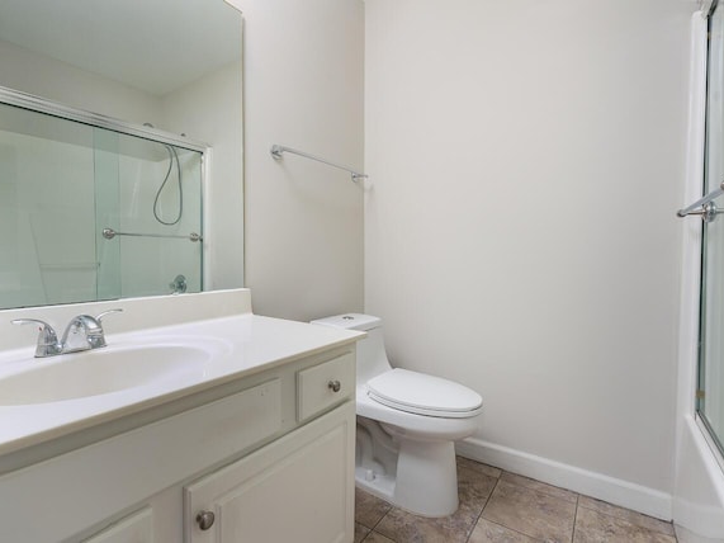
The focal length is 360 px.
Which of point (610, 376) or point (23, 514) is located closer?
point (23, 514)

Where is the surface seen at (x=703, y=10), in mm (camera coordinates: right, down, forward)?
(1161, -890, 1289)

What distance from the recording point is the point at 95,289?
97 cm

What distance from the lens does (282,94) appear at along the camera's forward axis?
1.51m

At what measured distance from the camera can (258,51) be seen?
1414mm

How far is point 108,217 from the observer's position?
3.34ft

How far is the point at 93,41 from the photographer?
3.22 feet

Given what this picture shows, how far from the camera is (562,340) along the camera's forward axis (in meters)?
1.57

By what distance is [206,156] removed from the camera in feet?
4.13

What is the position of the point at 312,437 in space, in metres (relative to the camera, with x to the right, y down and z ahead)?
(-0.13, 0.43, 0.92)

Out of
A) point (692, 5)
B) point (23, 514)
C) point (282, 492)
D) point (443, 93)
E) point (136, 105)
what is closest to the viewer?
point (23, 514)

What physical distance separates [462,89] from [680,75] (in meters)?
0.78

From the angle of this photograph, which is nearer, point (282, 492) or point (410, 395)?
point (282, 492)

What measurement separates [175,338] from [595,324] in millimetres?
1554

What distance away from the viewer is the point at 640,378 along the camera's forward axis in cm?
143

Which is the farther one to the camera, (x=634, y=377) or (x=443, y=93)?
(x=443, y=93)

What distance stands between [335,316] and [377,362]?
0.30m

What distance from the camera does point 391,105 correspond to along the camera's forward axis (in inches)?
76.4

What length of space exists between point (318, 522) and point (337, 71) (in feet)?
6.18

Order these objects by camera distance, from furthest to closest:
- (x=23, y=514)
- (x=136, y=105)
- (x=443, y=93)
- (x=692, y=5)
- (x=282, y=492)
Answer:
1. (x=443, y=93)
2. (x=692, y=5)
3. (x=136, y=105)
4. (x=282, y=492)
5. (x=23, y=514)

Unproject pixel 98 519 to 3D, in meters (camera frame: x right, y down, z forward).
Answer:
(-0.39, 0.37, 0.51)

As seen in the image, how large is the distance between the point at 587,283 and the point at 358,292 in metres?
1.06

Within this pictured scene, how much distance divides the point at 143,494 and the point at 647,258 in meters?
1.71
